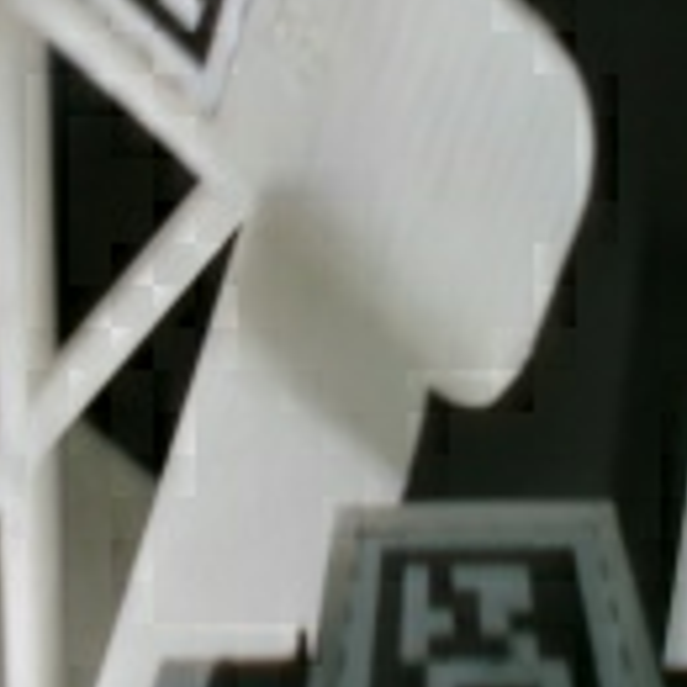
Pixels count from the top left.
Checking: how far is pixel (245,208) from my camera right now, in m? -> 0.123
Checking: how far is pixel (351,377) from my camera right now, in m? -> 0.124
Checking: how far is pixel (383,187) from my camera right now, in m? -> 0.120
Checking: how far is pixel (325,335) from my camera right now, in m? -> 0.124
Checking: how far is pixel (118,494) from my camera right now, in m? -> 0.224
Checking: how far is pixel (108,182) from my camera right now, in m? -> 0.219
